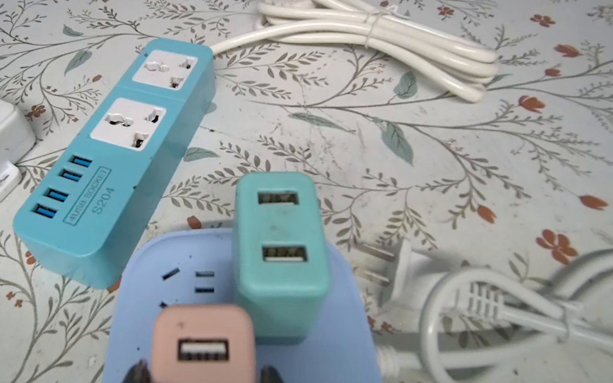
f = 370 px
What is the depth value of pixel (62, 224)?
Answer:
Approximately 14.6 cm.
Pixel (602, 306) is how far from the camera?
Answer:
Somewhere near 20.5 cm.
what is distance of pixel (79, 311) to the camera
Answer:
About 15.4 cm from the camera.
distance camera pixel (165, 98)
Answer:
Close to 20.2 cm.
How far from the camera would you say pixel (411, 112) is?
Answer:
26.9 cm or so.
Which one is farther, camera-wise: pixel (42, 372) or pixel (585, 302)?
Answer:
Farther: pixel (585, 302)
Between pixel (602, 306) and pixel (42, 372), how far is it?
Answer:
Looks like 24.8 cm.
